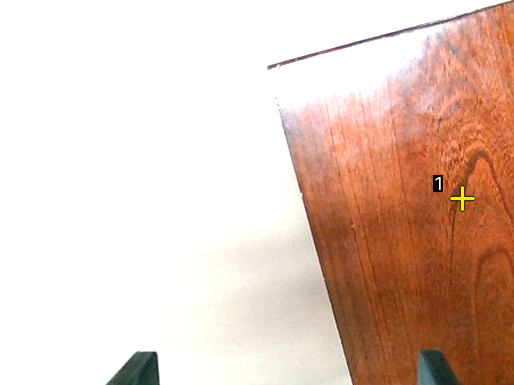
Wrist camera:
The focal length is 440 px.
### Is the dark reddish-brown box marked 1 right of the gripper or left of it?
right

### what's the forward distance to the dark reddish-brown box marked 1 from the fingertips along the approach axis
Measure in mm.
~225 millimeters

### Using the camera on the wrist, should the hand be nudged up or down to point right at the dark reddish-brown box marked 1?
up

